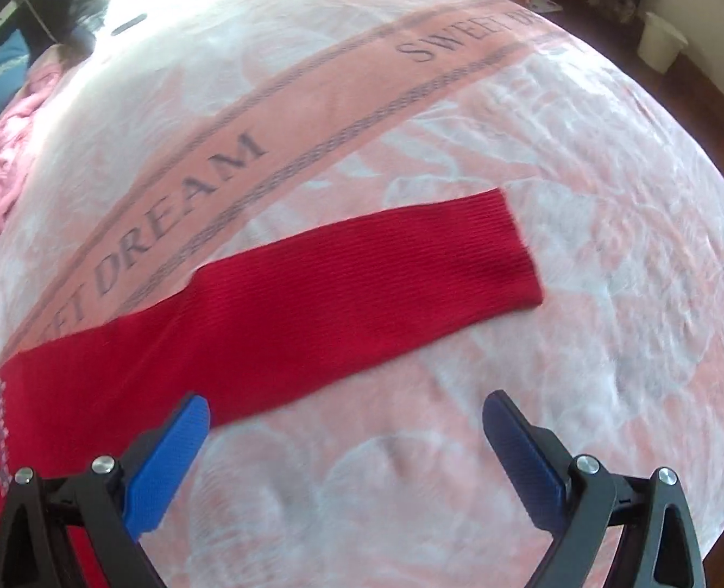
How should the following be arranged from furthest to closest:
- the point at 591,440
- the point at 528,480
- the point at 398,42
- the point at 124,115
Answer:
1. the point at 124,115
2. the point at 398,42
3. the point at 591,440
4. the point at 528,480

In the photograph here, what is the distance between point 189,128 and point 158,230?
0.393 feet

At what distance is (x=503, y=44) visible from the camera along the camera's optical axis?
0.27m

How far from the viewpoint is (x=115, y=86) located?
35.5cm

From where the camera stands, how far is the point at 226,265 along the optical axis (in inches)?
7.83

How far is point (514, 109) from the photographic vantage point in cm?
23.5

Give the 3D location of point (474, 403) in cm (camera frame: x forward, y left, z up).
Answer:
(17.4, -6.4, -6.1)

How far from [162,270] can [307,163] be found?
0.454 ft

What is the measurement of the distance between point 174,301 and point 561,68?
17.00 inches

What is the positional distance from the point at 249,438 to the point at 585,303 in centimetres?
22.9

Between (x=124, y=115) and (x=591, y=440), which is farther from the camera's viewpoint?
(x=124, y=115)

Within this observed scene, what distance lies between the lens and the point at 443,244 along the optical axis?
19.6 centimetres

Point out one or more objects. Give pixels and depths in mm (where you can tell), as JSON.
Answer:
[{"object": "bedspread", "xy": [564, 409], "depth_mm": 165}, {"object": "white bucket", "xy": [661, 40]}]

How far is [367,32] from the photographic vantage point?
29.0cm

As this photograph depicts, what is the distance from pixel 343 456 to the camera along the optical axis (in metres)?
0.17

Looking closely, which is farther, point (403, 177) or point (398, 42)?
point (398, 42)

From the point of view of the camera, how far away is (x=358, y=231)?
0.20 metres

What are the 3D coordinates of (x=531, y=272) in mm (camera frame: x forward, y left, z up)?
(188, -105, 14)
